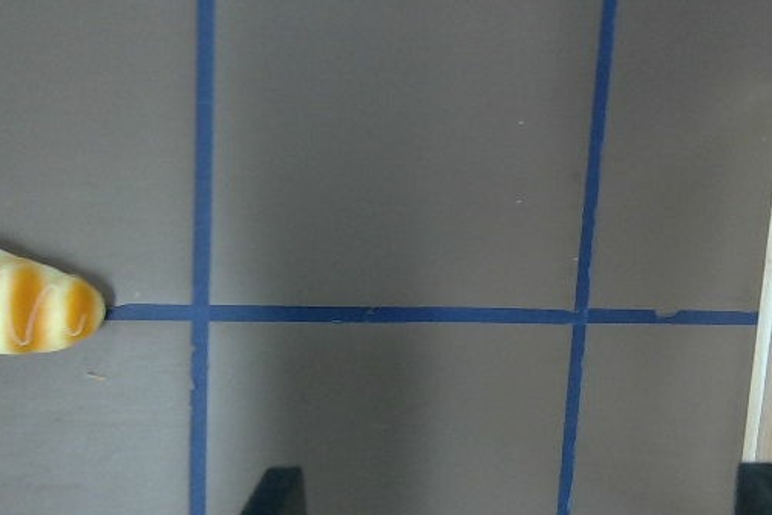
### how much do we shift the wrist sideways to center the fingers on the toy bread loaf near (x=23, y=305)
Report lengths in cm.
25.1 centimetres to the left to line up with the toy bread loaf near (x=23, y=305).

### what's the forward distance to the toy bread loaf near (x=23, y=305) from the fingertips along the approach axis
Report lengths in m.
Looks like 0.217 metres.

